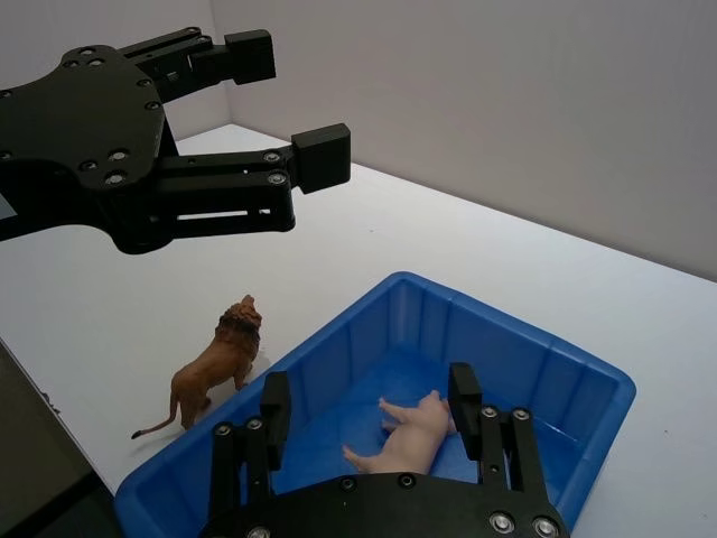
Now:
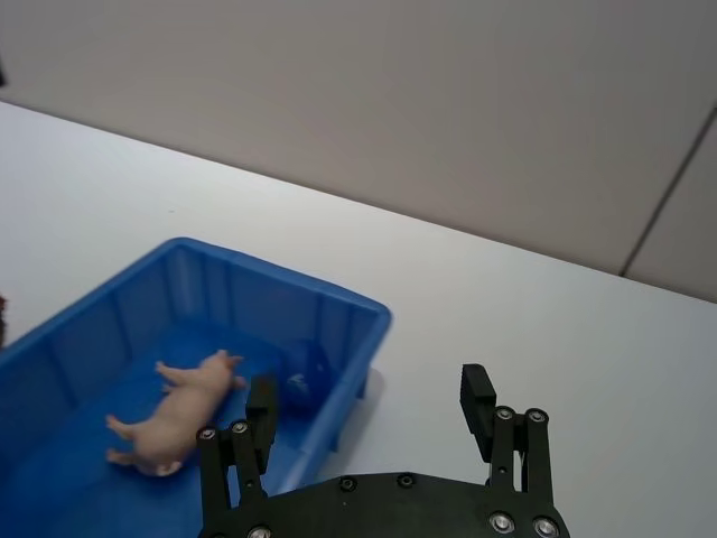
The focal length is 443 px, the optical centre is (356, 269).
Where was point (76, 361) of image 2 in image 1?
[315, 383]
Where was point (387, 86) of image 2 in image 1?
[618, 111]
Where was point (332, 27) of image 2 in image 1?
[559, 50]
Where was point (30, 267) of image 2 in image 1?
[264, 280]
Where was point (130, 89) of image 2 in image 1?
[343, 114]
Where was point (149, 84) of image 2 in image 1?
[360, 110]
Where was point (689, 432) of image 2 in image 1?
out of view
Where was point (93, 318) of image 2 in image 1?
[332, 347]
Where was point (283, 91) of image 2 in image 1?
[494, 116]
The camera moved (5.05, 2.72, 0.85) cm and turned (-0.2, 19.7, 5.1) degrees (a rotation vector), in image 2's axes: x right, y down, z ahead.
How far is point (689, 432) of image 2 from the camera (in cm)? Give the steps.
Match in image 1: out of view, so can't triangulate
Depth by eye ≈ 33.1 cm
